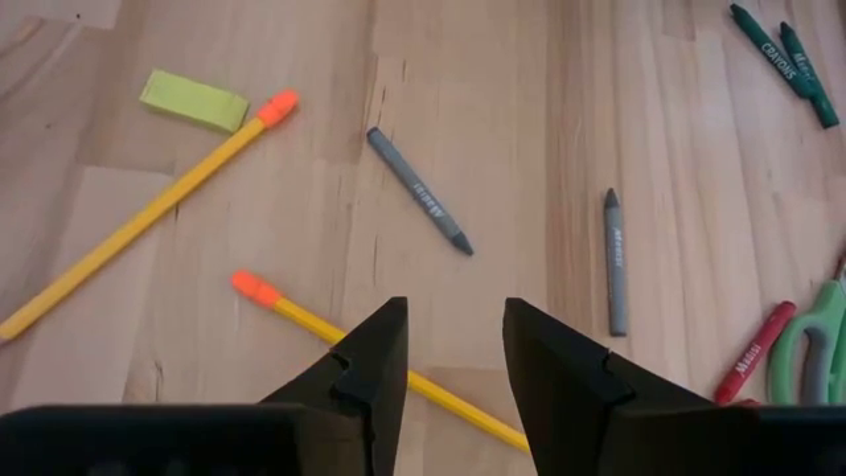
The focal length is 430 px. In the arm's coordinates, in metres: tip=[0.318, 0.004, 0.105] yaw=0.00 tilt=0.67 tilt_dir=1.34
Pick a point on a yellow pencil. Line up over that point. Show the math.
Yellow pencil: pixel (431, 390)
Where the gripper would land: (399, 343)
Gap right in the image ~ 0.015 m
Gap up in the image ~ -0.023 m
Image right, in the arm's axes = (cos(yaw), sin(yaw)) = (cos(0.00), sin(0.00)) = (1.000, 0.000)
Image up, in the arm's axes = (-sin(yaw), cos(yaw)) = (0.000, 1.000)
Move = gap right * image right + gap up * image up = 0.015 * (1.000, 0.000) + (-0.023) * (0.000, 1.000) = (0.015, -0.023) m
Goal = tip + move = (0.318, 0.004) + (0.015, -0.023) = (0.333, -0.019) m
Distance to move = sqrt(0.015**2 + (-0.023)**2) = 0.027 m
Lined up already (within 0.02 m)? 0.027 >= 0.02, so no
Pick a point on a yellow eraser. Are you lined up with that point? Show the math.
Yellow eraser: pixel (193, 101)
Where the gripper would land: (399, 343)
Gap right in the image ~ -0.112 m
Gap up in the image ~ 0.120 m
Image right, in the arm's axes = (cos(yaw), sin(yaw)) = (cos(0.00), sin(0.00)) = (1.000, 0.000)
Image up, in the arm's axes = (-sin(yaw), cos(yaw)) = (0.000, 1.000)
Move = gap right * image right + gap up * image up = -0.112 * (1.000, 0.000) + 0.120 * (0.000, 1.000) = (-0.112, 0.120) m
Goal = tip + move = (0.318, 0.004) + (-0.112, 0.120) = (0.206, 0.124) m
Distance to move = sqrt((-0.112)**2 + 0.120**2) = 0.164 m
Lined up (within 0.02 m)? 0.164 >= 0.02, so no
